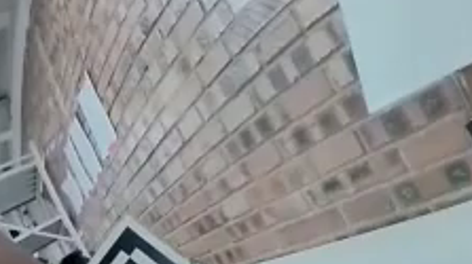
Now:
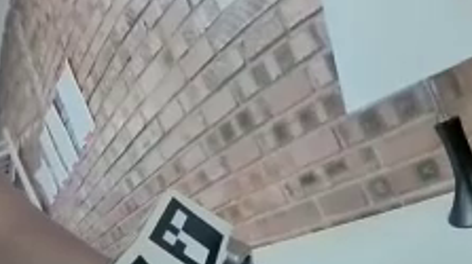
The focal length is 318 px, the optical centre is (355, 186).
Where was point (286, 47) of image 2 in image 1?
[303, 48]
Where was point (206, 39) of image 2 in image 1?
[221, 43]
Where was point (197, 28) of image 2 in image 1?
[212, 33]
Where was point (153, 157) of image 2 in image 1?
[174, 166]
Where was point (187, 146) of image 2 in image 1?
[207, 154]
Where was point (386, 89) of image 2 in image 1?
[409, 86]
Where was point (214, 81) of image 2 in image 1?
[231, 87]
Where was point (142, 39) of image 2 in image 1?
[158, 47]
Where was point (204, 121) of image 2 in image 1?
[223, 128]
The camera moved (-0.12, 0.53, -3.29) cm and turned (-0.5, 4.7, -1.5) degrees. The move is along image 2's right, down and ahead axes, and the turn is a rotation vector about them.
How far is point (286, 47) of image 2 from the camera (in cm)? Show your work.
Match in image 1: (303, 48)
Lens distortion: too large to triangulate
Depth ~ 56.8 cm
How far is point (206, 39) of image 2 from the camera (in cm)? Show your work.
Match in image 1: (221, 43)
Lens distortion: too large to triangulate
Depth ~ 63.2 cm
